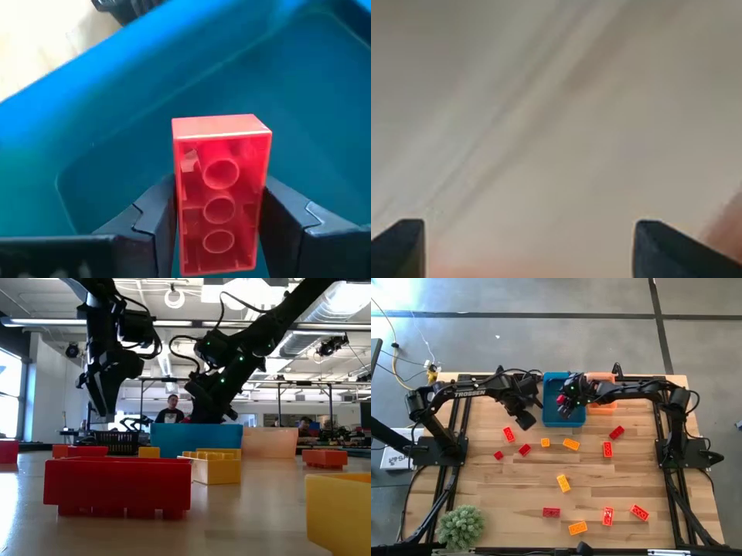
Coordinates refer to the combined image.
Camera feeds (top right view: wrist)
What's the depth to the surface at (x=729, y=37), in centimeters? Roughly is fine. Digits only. 20
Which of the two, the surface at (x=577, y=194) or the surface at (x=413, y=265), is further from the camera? surface at (x=577, y=194)
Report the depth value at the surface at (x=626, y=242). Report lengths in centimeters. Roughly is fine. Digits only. 21
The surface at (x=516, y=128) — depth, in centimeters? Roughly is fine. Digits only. 19
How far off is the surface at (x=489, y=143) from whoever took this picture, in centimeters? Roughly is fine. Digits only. 19
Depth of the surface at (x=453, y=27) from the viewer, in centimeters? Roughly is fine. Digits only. 18
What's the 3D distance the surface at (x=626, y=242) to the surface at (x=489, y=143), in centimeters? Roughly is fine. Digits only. 6
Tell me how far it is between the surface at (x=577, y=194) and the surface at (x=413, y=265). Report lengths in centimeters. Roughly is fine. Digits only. 11
